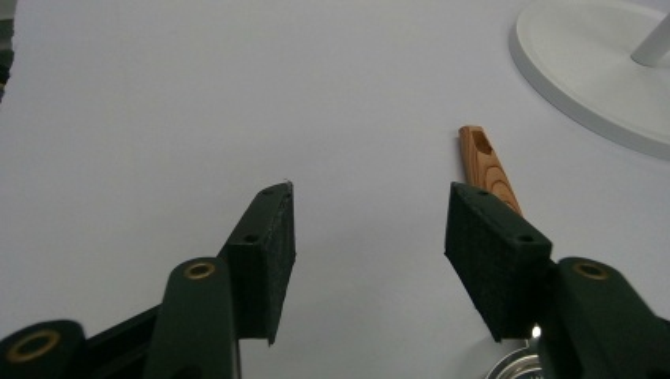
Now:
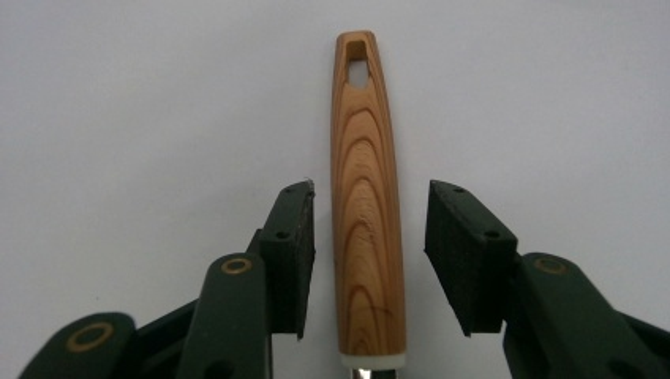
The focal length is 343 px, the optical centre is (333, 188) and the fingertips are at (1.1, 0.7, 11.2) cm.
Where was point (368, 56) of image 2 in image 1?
[487, 139]
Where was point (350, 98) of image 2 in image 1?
[484, 159]
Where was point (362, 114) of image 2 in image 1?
[494, 168]
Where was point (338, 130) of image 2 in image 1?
[480, 176]
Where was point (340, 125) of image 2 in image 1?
[481, 173]
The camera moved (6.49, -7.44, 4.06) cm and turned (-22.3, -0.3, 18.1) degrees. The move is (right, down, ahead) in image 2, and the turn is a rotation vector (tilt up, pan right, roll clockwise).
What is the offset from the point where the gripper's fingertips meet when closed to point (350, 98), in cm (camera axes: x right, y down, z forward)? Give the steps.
In image 1: (484, 159)
Lens distortion: small
With the camera's turn undone = (484, 159) rotated by (22.3, 0.3, -18.1) degrees = (467, -42)
Parallax in y = -42 - 98 = -140 px
Pixels from centre = -42 - 188 = -230 px
Depth = (focal length * move down - pixels from centre * move ahead) / parallax = (343 * (-7.44) - (-230) * 4.06) / (-140) = (-2551.92 - (-933.8)) / (-140) = -1618.12 / (-140) = 11.6 cm
Right of the camera = (x - centre x) * depth / focal length = (350 - 333) * 11.6 / 343 = 0.6 cm
Down from the camera = (y - centre y) * depth / focal length = (98 - 188) * 11.6 / 343 = -3.0 cm
Offset = (right, down, depth) - fingertips = (0.6, -3.0, 11.6) - (1.1, 0.7, 11.2) = (-0.5, -3.7, 0.4) cm
Between the fingers? no
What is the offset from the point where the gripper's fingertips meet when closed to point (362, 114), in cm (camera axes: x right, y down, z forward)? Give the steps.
In image 1: (494, 168)
Lens distortion: small
With the camera's turn undone = (494, 168) rotated by (22.3, 0.3, -18.1) degrees = (480, -35)
Parallax in y = -35 - 114 = -149 px
Pixels from centre = -35 - 188 = -223 px
Depth = (focal length * move down - pixels from centre * move ahead) / parallax = (343 * (-7.44) - (-223) * 4.06) / (-149) = (-2551.92 - (-905.38)) / (-149) = -1646.54 / (-149) = 11.1 cm
Right of the camera = (x - centre x) * depth / focal length = (362 - 333) * 11.1 / 343 = 0.9 cm
Down from the camera = (y - centre y) * depth / focal length = (114 - 188) * 11.1 / 343 = -2.4 cm
Offset = (right, down, depth) - fingertips = (0.9, -2.4, 11.1) - (1.1, 0.7, 11.2) = (-0.2, -3.1, -0.1) cm
Between the fingers? no
